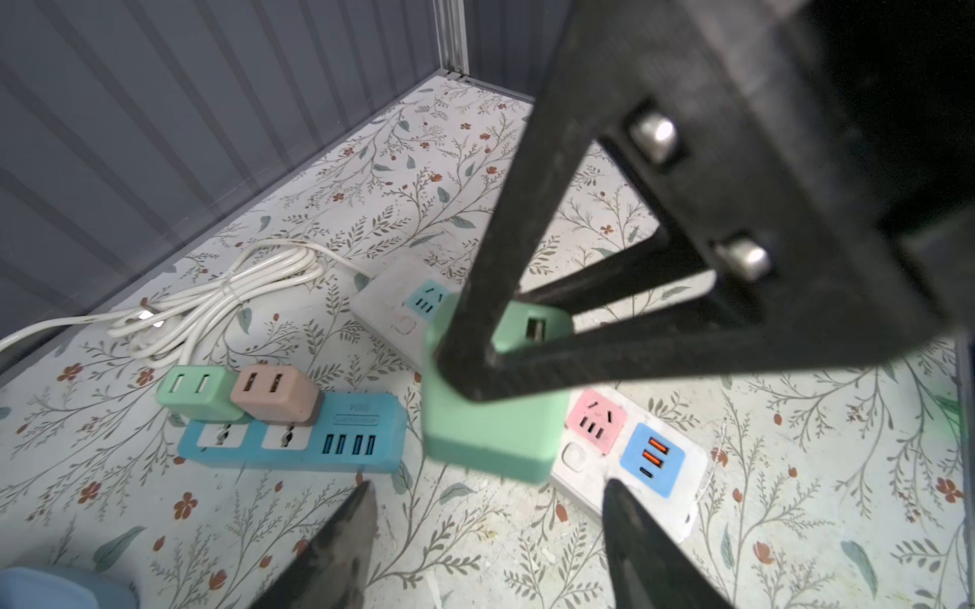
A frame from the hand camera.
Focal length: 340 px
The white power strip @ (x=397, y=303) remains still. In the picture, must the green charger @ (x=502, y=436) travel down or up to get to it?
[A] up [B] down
[A] up
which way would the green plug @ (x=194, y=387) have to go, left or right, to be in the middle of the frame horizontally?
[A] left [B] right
[B] right
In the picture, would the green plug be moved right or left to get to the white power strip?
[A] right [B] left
[A] right
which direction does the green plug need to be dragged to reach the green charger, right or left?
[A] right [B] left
[A] right
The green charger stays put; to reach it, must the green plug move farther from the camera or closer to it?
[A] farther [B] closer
[B] closer
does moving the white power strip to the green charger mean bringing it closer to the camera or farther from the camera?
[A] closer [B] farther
[A] closer
